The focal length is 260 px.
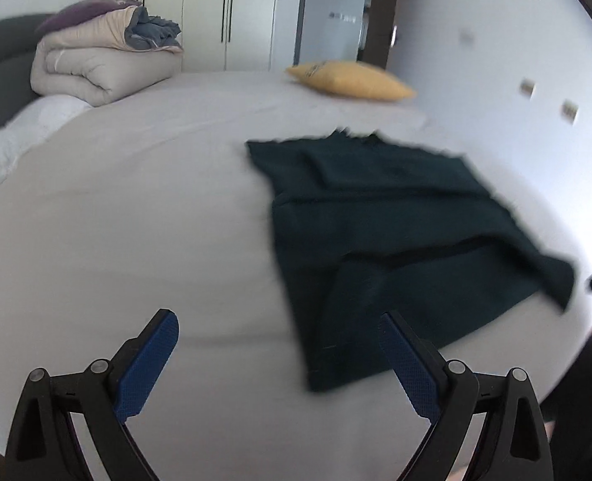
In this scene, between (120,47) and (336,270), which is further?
(120,47)

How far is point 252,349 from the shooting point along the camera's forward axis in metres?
0.22

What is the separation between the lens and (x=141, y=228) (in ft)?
1.03

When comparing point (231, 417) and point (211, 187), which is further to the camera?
point (211, 187)

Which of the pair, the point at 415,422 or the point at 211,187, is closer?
the point at 415,422

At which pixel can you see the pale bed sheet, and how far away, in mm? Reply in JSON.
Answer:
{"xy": [118, 242], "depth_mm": 289}

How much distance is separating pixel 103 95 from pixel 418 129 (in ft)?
4.04

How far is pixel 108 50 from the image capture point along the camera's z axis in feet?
1.97

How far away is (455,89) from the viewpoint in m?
1.45

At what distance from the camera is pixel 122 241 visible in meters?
0.29

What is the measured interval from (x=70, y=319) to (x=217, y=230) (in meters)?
0.23

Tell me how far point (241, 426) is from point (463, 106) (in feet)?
7.17

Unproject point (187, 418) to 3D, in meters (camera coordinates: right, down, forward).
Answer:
(-0.087, 0.150, 0.162)

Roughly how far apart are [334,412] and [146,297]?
0.22 m

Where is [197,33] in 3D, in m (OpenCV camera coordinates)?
(-0.792, -1.770, 1.522)

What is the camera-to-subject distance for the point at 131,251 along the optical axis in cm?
28.1

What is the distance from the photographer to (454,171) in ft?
1.72

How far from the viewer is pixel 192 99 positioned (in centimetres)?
80.4
